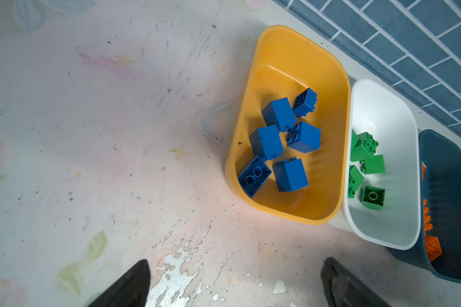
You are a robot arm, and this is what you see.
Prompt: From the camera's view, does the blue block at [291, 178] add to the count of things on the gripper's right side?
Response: Yes

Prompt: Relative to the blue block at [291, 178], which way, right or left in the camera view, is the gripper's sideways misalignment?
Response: Left

